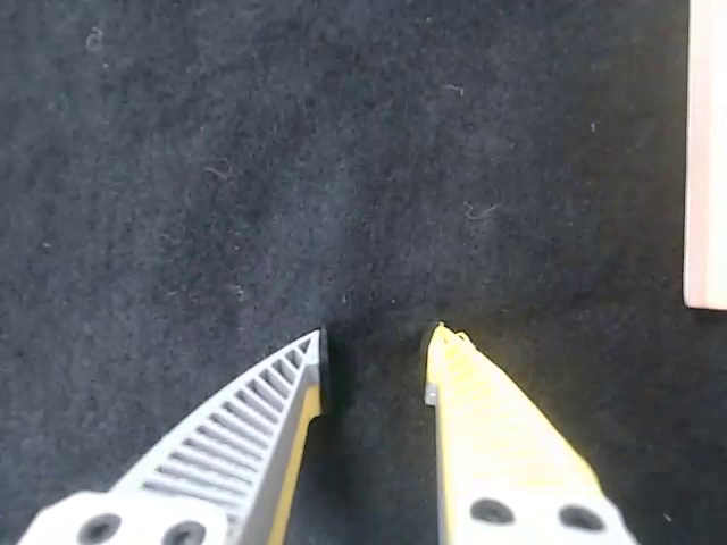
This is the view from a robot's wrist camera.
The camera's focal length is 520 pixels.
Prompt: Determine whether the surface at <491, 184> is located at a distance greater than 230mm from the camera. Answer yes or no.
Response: No

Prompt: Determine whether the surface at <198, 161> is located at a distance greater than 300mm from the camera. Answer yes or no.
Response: No

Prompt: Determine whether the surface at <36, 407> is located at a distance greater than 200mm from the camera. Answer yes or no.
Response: No

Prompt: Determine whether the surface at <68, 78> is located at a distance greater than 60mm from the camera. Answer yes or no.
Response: Yes

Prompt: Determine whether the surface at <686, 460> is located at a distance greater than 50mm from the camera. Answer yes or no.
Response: Yes

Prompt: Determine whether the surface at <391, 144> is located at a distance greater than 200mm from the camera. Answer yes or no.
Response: No

